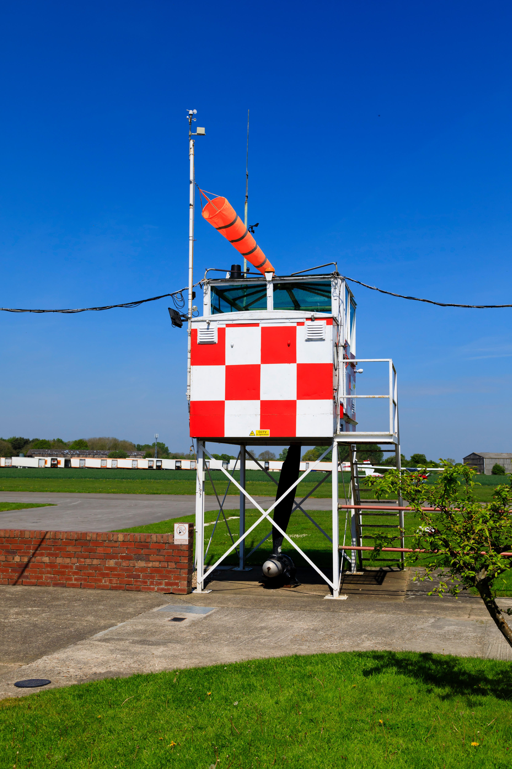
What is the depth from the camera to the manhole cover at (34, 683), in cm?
597.3
